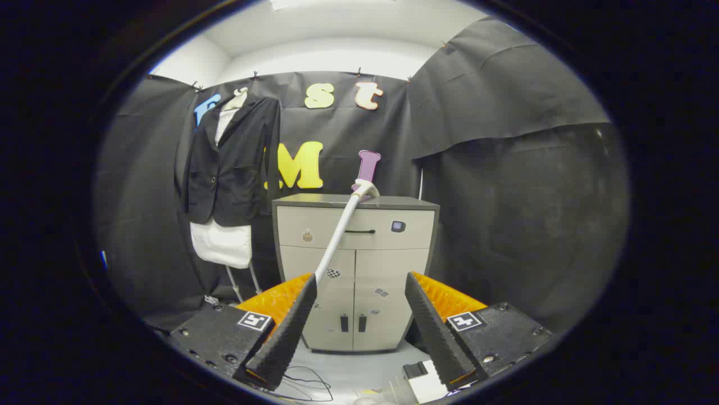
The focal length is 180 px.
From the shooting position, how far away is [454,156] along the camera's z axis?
0.762m

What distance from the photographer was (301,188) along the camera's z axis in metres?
0.996

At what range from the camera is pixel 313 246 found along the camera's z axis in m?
0.507

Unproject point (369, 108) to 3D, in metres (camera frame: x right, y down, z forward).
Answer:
(0.034, -0.707, 1.009)

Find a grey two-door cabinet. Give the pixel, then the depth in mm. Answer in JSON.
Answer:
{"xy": [355, 269], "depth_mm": 535}

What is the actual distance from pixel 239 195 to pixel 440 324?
658mm

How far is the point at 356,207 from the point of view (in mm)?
504

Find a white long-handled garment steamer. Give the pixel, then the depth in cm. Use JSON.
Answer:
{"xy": [342, 224], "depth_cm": 46.8}

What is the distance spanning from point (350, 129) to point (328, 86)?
427 millimetres

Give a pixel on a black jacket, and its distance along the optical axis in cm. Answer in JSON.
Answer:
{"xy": [233, 163], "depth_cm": 51.4}

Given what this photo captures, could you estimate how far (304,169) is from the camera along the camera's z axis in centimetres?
99.1

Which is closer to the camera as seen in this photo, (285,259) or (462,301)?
(462,301)

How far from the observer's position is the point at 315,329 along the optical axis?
561mm

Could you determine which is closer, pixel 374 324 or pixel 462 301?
pixel 462 301

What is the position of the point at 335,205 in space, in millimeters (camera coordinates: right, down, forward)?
(-81, 0, 492)

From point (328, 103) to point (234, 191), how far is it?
2.856 feet

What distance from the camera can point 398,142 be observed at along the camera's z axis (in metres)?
1.056

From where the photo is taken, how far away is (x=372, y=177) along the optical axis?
3.533 feet

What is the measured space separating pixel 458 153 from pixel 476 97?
0.334 meters

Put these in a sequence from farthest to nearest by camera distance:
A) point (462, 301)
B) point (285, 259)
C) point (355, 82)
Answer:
point (355, 82)
point (285, 259)
point (462, 301)
